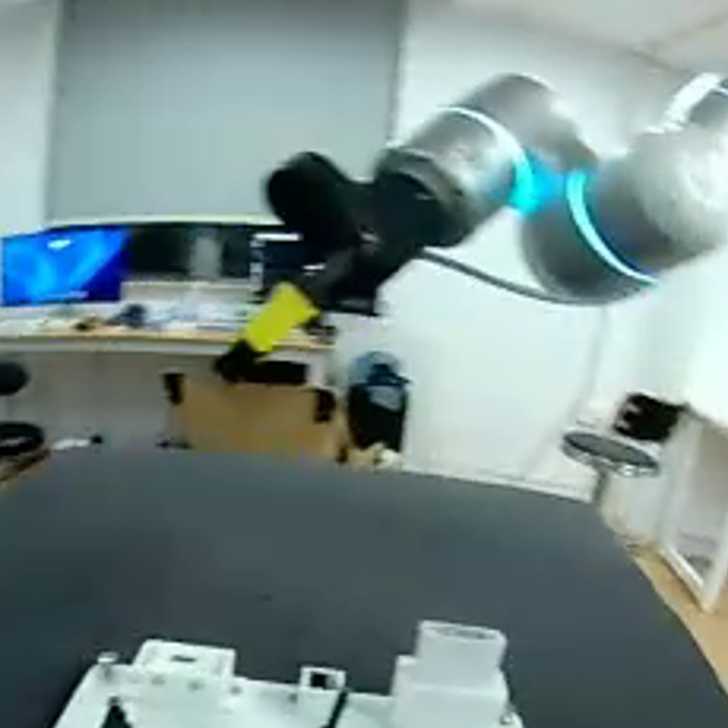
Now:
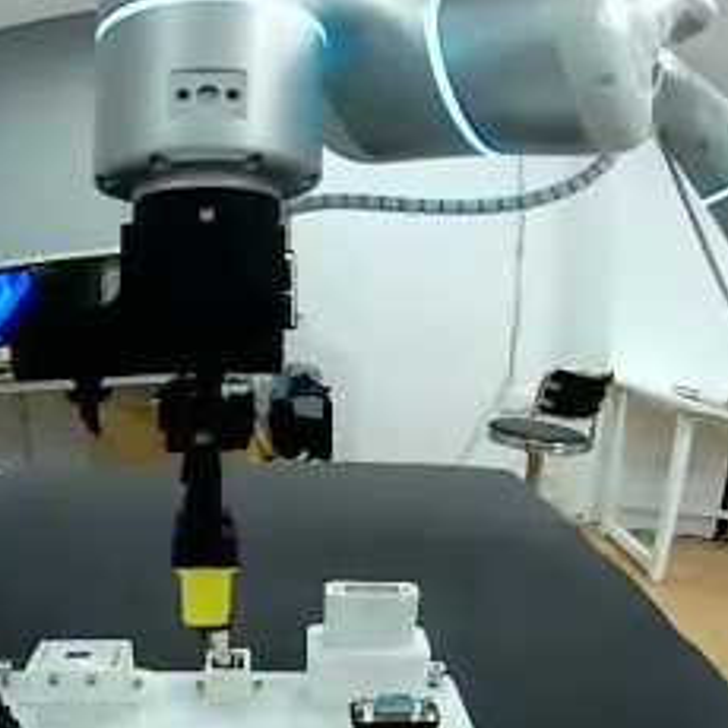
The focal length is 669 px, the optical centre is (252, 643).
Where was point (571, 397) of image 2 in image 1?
[646, 420]
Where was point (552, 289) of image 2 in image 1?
[640, 314]
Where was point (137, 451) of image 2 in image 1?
[216, 425]
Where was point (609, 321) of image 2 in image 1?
[691, 352]
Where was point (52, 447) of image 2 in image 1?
[125, 405]
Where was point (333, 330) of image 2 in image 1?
[419, 322]
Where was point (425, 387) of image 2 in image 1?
[502, 390]
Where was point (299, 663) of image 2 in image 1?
[385, 687]
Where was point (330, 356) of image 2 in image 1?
[412, 346]
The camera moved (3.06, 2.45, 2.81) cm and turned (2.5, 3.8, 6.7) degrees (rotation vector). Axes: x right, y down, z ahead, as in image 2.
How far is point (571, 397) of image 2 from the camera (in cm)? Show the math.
In image 1: (646, 420)
Lens distortion: too large to triangulate
Depth by eye ≈ 191.7 cm
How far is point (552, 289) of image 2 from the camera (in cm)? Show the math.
In image 1: (640, 314)
Lens distortion: too large to triangulate
Depth by eye ≈ 255.4 cm
